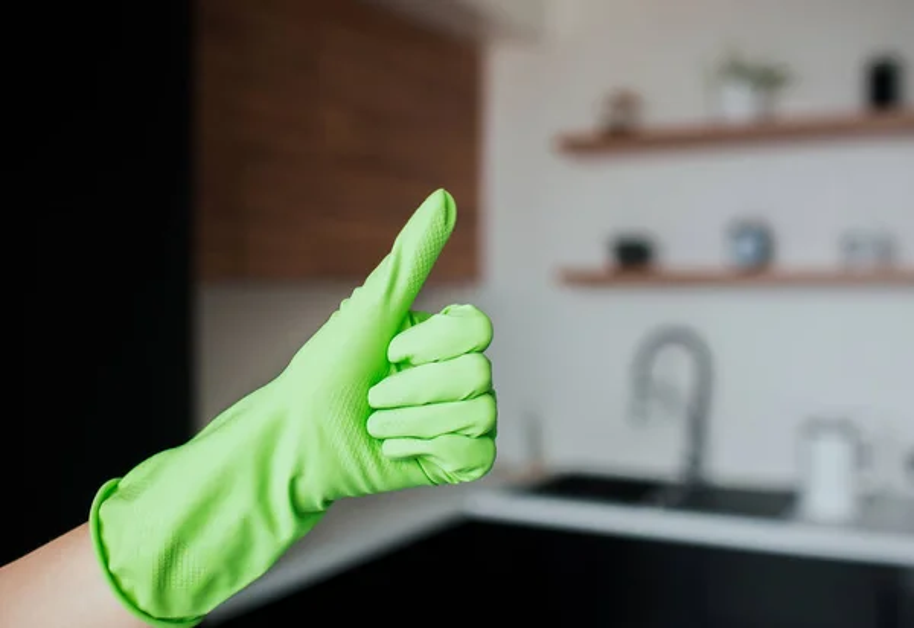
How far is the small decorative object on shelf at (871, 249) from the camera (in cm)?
281.8
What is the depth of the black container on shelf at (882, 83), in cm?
280.7
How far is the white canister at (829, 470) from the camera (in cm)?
260.9
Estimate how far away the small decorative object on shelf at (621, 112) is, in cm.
314.5
